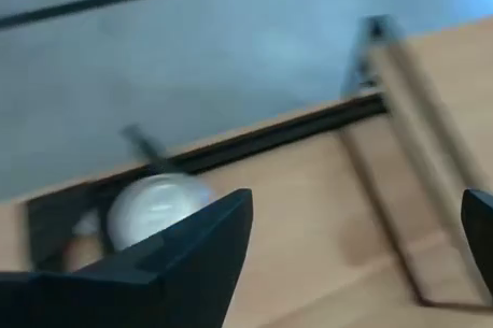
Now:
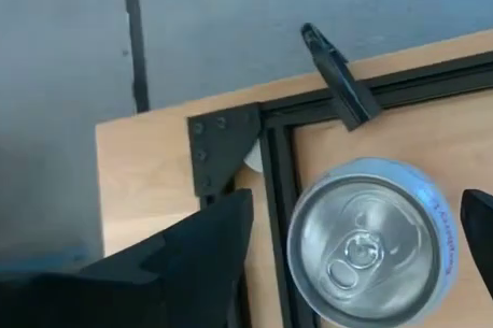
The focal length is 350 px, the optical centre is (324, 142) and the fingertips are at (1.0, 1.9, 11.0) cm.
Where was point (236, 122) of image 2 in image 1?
[66, 199]
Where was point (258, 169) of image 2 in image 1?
[88, 233]
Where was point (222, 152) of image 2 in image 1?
[53, 224]
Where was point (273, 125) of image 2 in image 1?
[102, 197]
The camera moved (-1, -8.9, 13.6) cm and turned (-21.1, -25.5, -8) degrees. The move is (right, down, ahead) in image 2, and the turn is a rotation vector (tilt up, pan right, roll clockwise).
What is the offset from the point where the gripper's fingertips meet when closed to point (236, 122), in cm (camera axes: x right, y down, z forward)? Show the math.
In image 1: (66, 199)
Lens distortion: small
Without the rotation = (66, 199) rotated by (21.1, 25.5, 8) degrees = (258, 47)
Disparity in y = 47 - 122 = -75 px
Pixels from centre = 47 - 142 = -95 px
Depth = (focal length * move down - pixels from centre * move ahead) / disparity = (350 * (-8.9) - (-95) * 13.6) / (-75) = (-3115 - (-1292)) / (-75) = -1823 / (-75) = 24.3 cm
Right of the camera = (x - centre x) * depth / focal length = (236 - 324) * 24.3 / 350 = -6.1 cm
Down from the camera = (y - centre y) * depth / focal length = (122 - 142) * 24.3 / 350 = -1.4 cm
From the fingertips = (right, down, depth) - fingertips = (-6.1, -1.4, 24.3) - (1.0, 1.9, 11.0) = (-7.1, -3.3, 13.3) cm
Would the fingertips close on that exact spot? no
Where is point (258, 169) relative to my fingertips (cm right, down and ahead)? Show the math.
In image 1: (88, 233)
Lens distortion: small
Without the rotation = (88, 233) rotated by (21.1, 25.5, 8) degrees = (274, 78)
Disparity in y = 78 - 169 = -91 px
Pixels from centre = 78 - 142 = -64 px
Depth = (focal length * move down - pixels from centre * move ahead) / disparity = (350 * (-8.9) - (-64) * 13.6) / (-91) = (-3115 - (-870.4)) / (-91) = -2244.6 / (-91) = 24.7 cm
Right of the camera = (x - centre x) * depth / focal length = (258 - 324) * 24.7 / 350 = -4.7 cm
Down from the camera = (y - centre y) * depth / focal length = (169 - 142) * 24.7 / 350 = 1.9 cm
From the fingertips = (right, down, depth) - fingertips = (-4.7, 1.9, 24.7) - (1.0, 1.9, 11.0) = (-5.7, 0.0, 13.7) cm
Would the fingertips close on that exact spot? no
